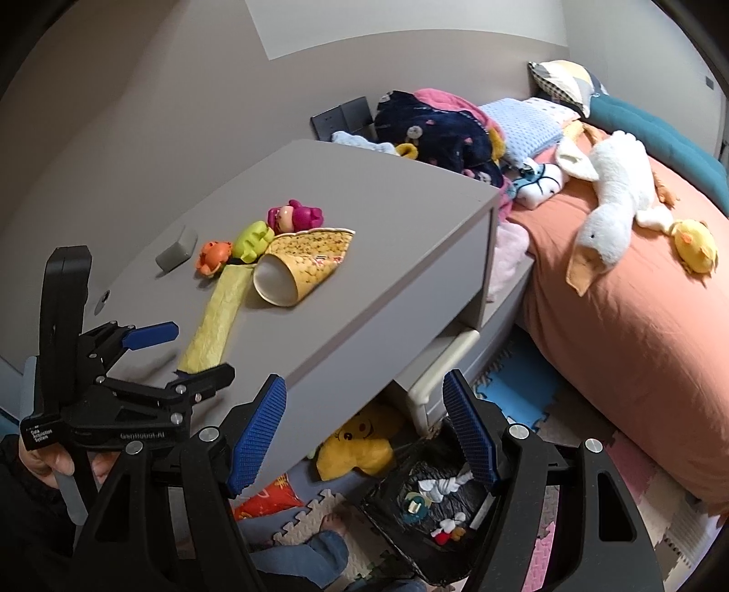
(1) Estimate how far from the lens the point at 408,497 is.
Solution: ~68.1 cm
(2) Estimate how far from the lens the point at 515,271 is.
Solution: ~59.3 cm
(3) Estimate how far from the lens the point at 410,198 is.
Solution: ~30.8 cm
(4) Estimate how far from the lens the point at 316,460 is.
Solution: ~82.9 cm
